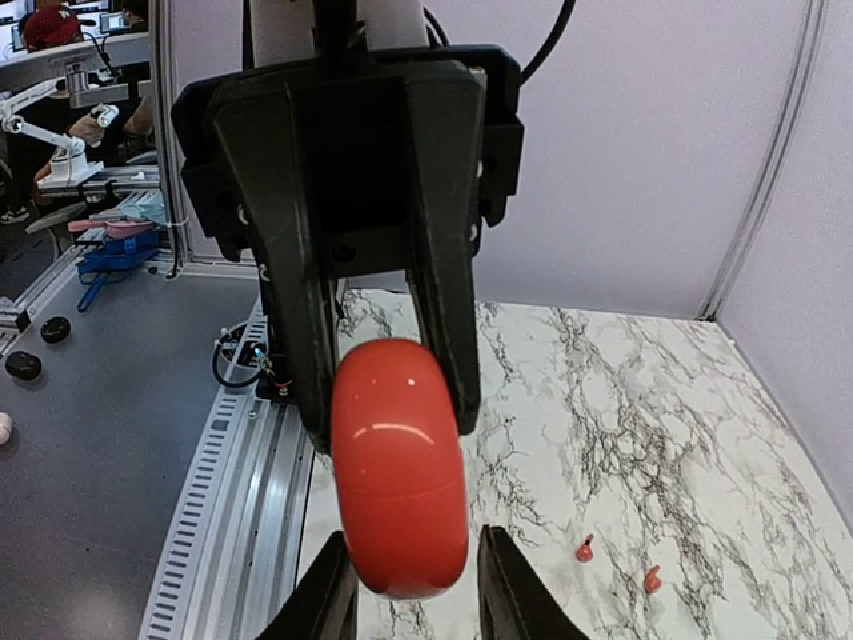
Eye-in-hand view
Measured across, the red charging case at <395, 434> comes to 0.8 inches.
